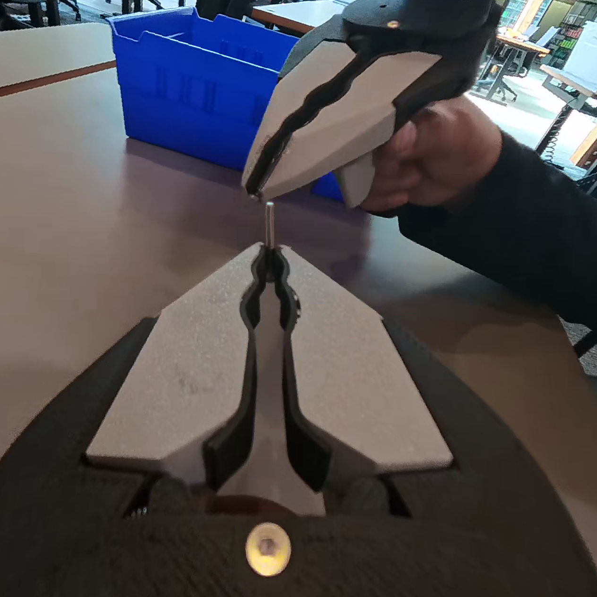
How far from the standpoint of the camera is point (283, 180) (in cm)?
14.9

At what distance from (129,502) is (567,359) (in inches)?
13.27

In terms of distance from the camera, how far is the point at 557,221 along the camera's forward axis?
28.6 centimetres

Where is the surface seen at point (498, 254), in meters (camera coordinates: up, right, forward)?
(0.035, 0.148, 0.298)

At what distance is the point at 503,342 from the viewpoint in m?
0.30

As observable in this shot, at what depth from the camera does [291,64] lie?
18.4 centimetres

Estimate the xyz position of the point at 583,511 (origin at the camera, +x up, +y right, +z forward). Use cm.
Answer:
(-10.8, 14.6, 21.5)

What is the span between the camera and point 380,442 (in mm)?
70

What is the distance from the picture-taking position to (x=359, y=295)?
294mm

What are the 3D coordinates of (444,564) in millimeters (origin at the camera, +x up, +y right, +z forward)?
(-33, 18, 52)

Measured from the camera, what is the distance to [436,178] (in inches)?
9.53

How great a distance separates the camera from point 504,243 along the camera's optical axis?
11.45 inches

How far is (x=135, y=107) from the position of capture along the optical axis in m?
0.35
